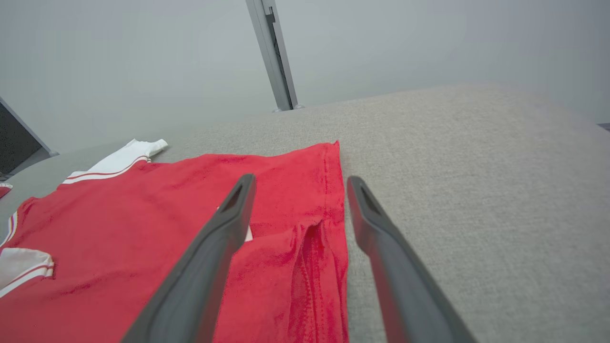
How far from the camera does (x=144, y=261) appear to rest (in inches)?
7.98

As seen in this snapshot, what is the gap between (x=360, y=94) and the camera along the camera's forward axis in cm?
65.8

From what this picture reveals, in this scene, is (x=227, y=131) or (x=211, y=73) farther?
(x=211, y=73)

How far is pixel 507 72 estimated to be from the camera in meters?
0.577

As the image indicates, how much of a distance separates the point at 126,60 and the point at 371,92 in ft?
2.328

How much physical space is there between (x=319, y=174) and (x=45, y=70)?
3.258 feet

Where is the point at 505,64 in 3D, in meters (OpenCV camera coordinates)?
(0.517, -0.269, 0.565)

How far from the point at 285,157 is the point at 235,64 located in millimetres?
486

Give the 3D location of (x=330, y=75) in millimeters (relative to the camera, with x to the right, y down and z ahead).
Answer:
(78, -257, 634)

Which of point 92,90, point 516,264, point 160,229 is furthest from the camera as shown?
point 92,90

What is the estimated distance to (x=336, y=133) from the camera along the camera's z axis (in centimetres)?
30.6

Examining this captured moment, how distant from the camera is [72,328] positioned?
169 mm

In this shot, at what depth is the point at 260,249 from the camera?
177mm

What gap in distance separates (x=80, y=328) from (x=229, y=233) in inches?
7.86

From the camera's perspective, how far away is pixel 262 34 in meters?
0.584

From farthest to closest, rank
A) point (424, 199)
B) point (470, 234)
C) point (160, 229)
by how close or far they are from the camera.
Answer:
point (160, 229), point (424, 199), point (470, 234)

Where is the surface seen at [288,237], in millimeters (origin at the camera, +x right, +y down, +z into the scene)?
(-11, 52, 180)

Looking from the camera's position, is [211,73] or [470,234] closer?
[470,234]

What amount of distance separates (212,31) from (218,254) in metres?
0.670

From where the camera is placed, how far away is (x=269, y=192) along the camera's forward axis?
0.232m

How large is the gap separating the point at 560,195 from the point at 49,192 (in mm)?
629

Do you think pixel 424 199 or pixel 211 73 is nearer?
pixel 424 199

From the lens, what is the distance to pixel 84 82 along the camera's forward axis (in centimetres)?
70.4
